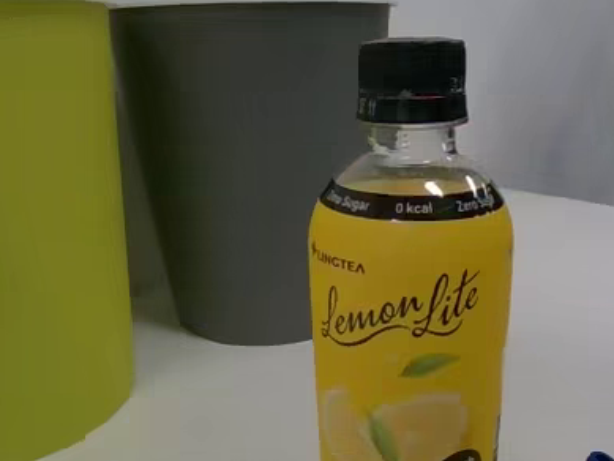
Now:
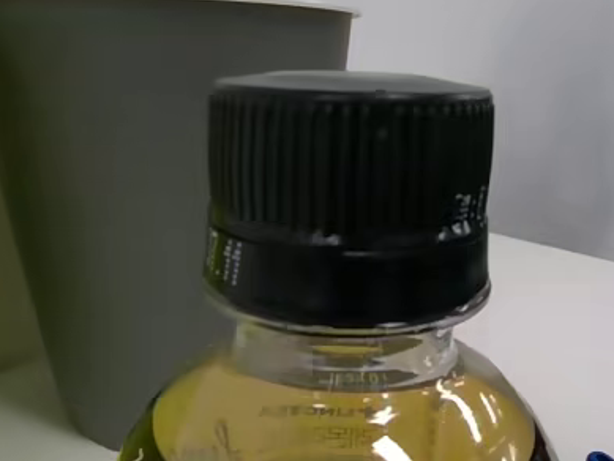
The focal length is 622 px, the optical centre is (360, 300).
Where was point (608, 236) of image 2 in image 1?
out of view
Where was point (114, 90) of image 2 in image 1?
[229, 68]
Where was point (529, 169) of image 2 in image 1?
[549, 132]
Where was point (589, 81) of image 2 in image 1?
[605, 48]
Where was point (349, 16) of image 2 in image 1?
[388, 6]
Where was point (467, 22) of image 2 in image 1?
[487, 1]
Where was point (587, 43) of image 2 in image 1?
[602, 13]
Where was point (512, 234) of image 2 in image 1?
[535, 193]
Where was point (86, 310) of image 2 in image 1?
[203, 232]
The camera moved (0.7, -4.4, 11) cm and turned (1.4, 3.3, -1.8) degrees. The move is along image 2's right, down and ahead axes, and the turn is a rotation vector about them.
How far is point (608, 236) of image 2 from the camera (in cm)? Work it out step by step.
In image 1: out of view, so can't triangulate
Estimated depth ≈ 126.9 cm
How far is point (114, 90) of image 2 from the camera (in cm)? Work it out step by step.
In image 1: (229, 68)
Lens distortion: small
With the camera's turn undone = (229, 68) rotated by (-1.4, -3.3, 1.8) degrees = (200, 78)
Shift in x = 200 - 114 = 86 px
Pixels from centre = 200 - 360 = -160 px
Depth = (focal length · move right - pixels from centre · move ahead) / shift = (622 · 0.7 - (-160) · 11) / 86 = (435.4 - (-1760)) / 86 = 2195.4 / 86 = 25.5 cm
